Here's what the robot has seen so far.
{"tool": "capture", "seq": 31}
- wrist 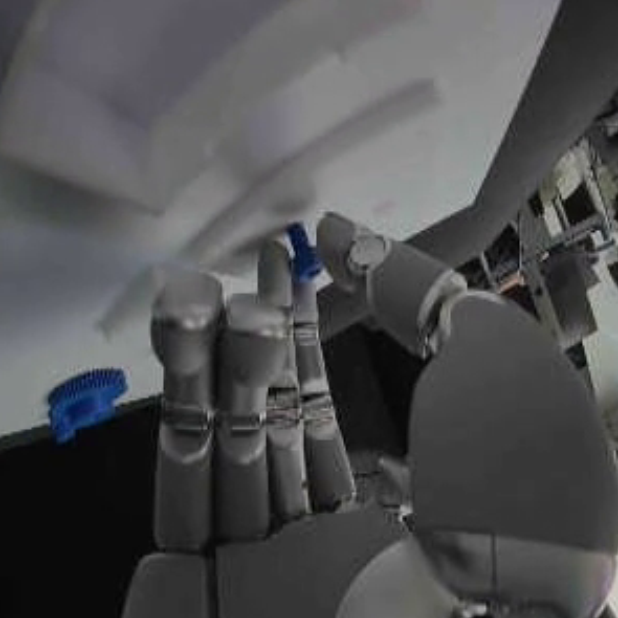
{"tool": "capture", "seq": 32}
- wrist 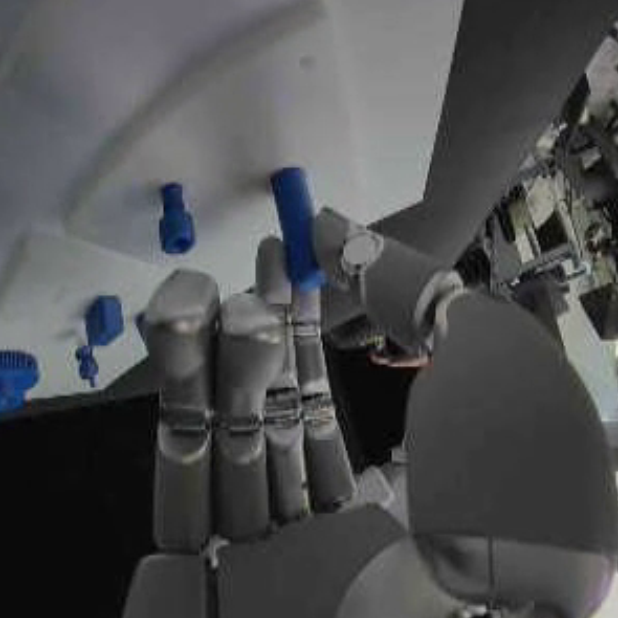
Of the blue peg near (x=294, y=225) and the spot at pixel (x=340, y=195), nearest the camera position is the blue peg near (x=294, y=225).
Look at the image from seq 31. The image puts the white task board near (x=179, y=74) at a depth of 0.053m.
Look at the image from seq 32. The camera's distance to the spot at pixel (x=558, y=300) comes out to 0.993m.
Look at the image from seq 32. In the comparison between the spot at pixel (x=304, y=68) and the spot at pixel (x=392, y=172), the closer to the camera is the spot at pixel (x=304, y=68).
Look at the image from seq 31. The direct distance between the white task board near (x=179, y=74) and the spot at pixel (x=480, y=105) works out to 0.116m.
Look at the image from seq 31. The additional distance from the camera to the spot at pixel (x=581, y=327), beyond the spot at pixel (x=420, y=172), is 0.725m.
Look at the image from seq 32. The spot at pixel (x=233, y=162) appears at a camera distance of 0.109m.
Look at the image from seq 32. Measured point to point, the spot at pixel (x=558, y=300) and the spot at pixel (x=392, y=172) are 1.398m apart.
